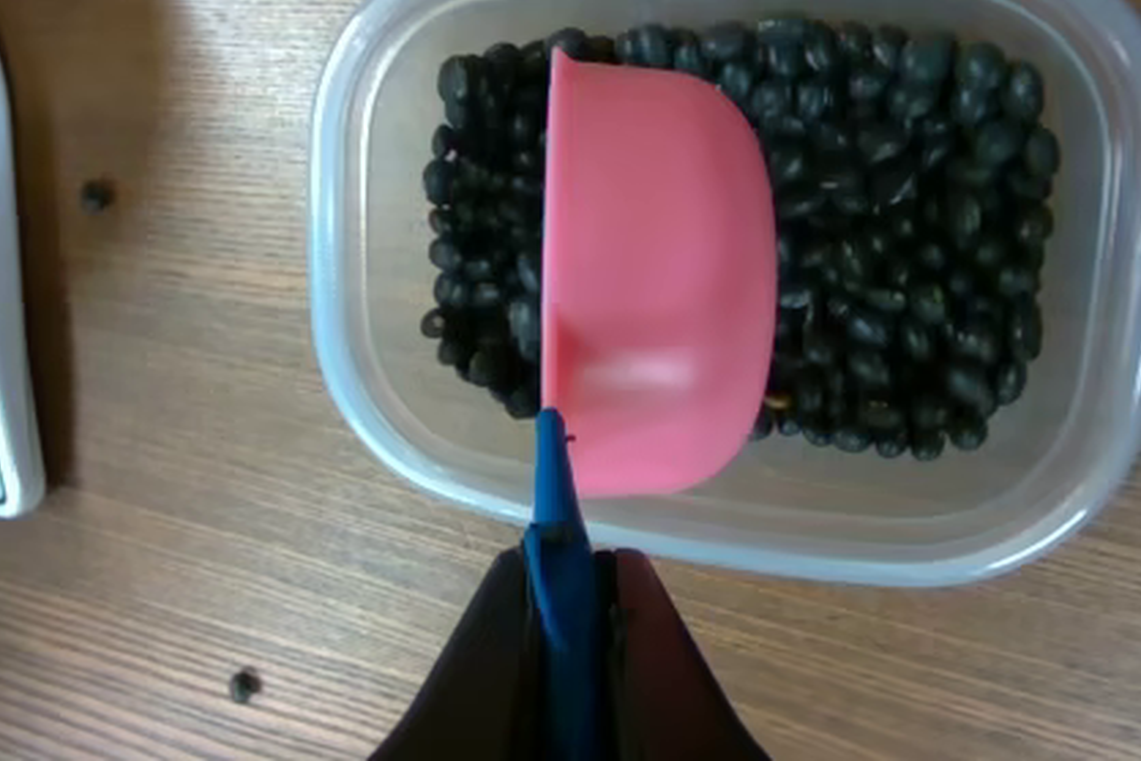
Question: Turning the photo upside down by spinning it 180 degrees, on which side would the bowl at pixel (812, 514) appear, left or right?
Answer: left

Question: On which side should I place a label so it stays clear of the bowl at pixel (812, 514), left or right?
Answer: left

